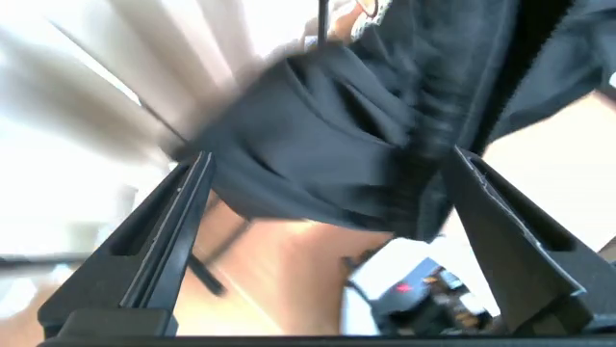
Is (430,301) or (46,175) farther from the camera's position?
(430,301)

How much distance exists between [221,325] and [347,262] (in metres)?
0.534

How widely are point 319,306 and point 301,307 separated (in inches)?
2.61

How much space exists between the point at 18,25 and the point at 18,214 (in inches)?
21.08

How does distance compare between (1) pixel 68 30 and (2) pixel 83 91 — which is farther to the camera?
(2) pixel 83 91

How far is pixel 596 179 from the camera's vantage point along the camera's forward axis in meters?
1.133

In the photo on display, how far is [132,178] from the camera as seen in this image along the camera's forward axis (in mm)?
1003

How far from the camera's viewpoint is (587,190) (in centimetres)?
112.8

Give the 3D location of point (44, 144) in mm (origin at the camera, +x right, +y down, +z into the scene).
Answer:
(-573, -66, 684)

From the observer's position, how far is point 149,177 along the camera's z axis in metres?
1.094

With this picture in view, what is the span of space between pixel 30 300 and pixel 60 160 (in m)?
0.839

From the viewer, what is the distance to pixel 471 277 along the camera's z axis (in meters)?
0.944

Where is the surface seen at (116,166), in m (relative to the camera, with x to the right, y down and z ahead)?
(-0.558, -0.023, 0.924)

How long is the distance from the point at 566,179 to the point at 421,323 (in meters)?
0.773

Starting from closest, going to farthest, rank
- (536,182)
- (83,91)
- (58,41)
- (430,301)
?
(58,41), (83,91), (430,301), (536,182)

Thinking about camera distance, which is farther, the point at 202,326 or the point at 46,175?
the point at 202,326

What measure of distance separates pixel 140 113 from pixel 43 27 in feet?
1.044

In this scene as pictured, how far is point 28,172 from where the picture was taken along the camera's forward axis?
0.738 meters

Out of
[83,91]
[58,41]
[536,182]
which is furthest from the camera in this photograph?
[536,182]

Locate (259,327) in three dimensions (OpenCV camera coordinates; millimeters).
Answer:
(-175, 574, 1178)

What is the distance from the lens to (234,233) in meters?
1.270

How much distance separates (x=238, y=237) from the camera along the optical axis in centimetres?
126.6

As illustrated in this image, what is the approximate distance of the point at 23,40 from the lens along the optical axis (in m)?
0.525
